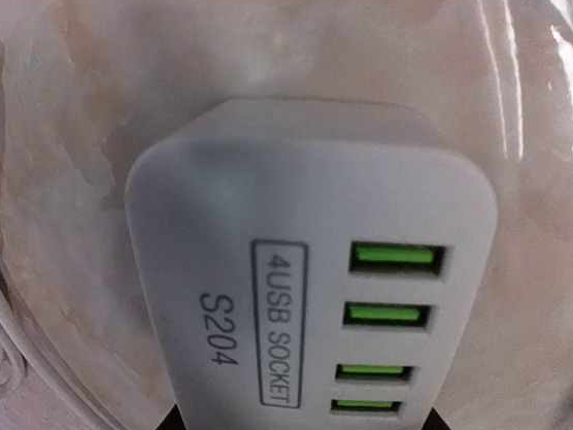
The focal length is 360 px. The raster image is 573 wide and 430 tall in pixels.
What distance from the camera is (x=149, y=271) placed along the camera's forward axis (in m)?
0.052

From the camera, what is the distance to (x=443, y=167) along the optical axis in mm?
42

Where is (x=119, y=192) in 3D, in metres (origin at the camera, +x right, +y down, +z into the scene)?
(-0.042, -0.006, 0.085)

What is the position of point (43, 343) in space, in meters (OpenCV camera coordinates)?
(-0.105, 0.055, 0.126)

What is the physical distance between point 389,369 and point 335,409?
14 mm

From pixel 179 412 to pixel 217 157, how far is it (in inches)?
2.32

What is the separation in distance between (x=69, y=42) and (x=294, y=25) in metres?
0.055

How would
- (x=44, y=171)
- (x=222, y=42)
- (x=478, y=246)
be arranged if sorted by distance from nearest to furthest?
(x=478, y=246) → (x=222, y=42) → (x=44, y=171)

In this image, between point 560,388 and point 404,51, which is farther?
point 560,388

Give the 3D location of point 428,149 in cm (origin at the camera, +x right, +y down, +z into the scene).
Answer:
(1.8, -0.8, 4.2)

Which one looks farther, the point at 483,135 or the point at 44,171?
the point at 44,171

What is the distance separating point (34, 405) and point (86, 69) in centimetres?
20.7

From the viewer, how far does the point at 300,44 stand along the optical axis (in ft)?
0.209

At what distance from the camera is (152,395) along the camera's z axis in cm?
12.1

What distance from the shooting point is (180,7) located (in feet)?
0.210

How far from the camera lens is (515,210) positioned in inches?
2.67

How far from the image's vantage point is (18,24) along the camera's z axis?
70mm

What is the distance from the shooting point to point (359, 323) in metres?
0.053

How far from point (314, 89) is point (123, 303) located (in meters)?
0.083

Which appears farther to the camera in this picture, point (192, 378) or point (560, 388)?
point (560, 388)

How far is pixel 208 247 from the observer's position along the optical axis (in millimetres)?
49

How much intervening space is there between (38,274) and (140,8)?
0.312 feet

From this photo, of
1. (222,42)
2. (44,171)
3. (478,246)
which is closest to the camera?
(478,246)
